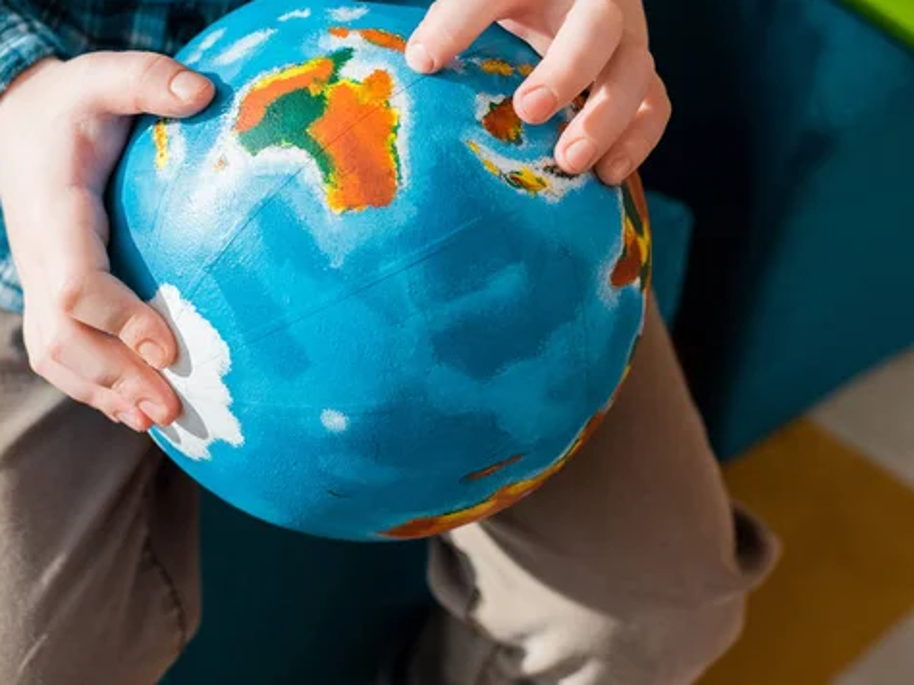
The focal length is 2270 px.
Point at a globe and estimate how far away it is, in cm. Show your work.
Position in the image: (375, 271)
Edge pixels: (224, 20), (510, 502)
Size in pixels = sqrt((510 - 224)^2 + (502 - 20)^2) = 560 px
Real size ≈ 17.8 cm
Distance from the camera = focal length * real size / size in pixels = 2270 * 17.8 / 560 = 72.2 cm
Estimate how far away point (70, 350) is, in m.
0.766
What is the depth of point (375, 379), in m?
0.708
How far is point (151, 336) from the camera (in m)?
0.736
